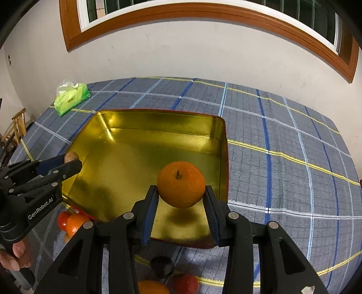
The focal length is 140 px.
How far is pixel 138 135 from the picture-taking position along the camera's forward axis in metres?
0.25

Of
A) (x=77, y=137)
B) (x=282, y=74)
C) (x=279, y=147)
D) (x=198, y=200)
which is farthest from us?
(x=282, y=74)

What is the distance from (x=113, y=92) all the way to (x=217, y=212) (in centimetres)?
44.9

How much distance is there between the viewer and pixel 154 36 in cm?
40.2

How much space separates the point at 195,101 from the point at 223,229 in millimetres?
299

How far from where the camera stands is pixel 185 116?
214 mm

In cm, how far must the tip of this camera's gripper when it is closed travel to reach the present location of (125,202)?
9.3

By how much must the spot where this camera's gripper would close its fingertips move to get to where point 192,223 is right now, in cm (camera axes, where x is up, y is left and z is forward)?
(-4.9, -1.4, 2.6)

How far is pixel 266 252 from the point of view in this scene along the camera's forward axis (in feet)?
0.16

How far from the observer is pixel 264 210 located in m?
0.16

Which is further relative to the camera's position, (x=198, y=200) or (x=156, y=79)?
(x=156, y=79)

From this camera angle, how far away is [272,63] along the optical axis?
358 millimetres

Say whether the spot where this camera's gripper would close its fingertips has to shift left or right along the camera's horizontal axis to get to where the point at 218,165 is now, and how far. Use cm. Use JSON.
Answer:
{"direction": "right", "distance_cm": 5.6}

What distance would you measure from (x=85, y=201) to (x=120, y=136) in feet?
0.45

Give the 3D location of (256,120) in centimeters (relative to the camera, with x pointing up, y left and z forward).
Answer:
(7.4, -17.0, 27.2)

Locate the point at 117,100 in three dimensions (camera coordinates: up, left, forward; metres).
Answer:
(0.152, 0.180, 0.345)

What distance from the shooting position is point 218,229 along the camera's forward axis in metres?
0.07

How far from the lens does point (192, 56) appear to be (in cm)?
44.7

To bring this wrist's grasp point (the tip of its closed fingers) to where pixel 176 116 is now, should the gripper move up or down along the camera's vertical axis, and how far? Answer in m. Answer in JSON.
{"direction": "up", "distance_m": 0.096}

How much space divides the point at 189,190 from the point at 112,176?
0.491 feet

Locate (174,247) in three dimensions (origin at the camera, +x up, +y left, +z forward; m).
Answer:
(-0.110, 0.008, 0.138)

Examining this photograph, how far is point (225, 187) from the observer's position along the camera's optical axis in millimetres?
136

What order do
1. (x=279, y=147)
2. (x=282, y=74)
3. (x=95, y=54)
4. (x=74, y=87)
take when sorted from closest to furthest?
(x=279, y=147) → (x=74, y=87) → (x=282, y=74) → (x=95, y=54)

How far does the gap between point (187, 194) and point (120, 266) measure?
7.0 cm

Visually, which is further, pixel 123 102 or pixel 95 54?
pixel 95 54

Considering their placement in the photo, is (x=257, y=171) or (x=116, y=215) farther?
(x=257, y=171)

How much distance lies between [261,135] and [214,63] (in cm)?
37.2
